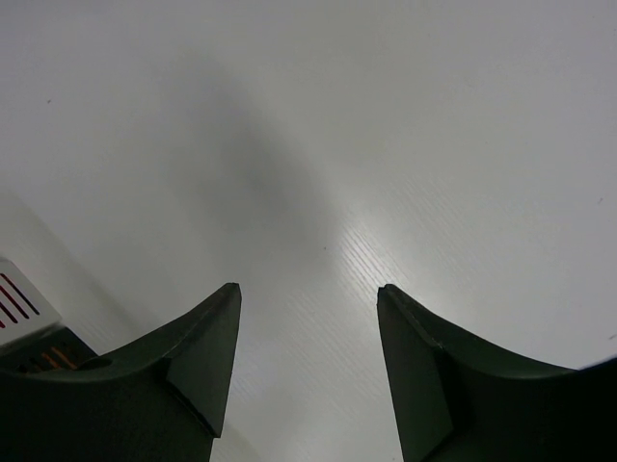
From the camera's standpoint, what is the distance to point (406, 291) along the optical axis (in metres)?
0.363

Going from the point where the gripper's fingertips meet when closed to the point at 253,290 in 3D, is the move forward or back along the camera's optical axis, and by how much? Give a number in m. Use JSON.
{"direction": "forward", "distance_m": 0.213}

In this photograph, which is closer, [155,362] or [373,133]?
[155,362]

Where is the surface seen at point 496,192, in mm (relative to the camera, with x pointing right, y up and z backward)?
(172, 40, -357)

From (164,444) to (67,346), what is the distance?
0.340 meters

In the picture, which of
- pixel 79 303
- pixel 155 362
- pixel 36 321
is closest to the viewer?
pixel 155 362

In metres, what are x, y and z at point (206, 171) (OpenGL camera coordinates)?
(-0.102, 0.060, -0.354)

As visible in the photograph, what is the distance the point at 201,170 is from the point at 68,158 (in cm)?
12.6

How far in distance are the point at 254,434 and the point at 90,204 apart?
0.273 meters

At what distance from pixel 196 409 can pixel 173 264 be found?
0.948 feet

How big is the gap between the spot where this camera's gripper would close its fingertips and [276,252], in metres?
0.214

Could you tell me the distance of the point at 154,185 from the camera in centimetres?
35.5

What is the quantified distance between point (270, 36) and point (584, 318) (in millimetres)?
403

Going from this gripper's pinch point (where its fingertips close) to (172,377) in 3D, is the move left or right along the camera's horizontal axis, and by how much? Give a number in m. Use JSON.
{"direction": "left", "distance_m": 0.026}

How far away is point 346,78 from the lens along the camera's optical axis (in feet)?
1.150

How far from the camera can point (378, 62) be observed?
13.76 inches

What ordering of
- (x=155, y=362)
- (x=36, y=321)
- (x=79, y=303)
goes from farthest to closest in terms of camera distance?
(x=79, y=303)
(x=36, y=321)
(x=155, y=362)

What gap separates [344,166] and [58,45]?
0.941 feet

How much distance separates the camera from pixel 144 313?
14.26 inches

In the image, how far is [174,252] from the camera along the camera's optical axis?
359 mm

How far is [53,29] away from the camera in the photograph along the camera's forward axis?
34.5 cm

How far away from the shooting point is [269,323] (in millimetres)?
364

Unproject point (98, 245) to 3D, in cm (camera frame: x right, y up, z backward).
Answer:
(-20.6, -1.0, -35.8)

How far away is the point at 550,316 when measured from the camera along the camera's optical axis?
36.5 cm

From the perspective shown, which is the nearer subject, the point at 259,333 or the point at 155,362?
the point at 155,362

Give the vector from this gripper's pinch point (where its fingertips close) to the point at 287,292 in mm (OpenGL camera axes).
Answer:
(-24, -32, -213)
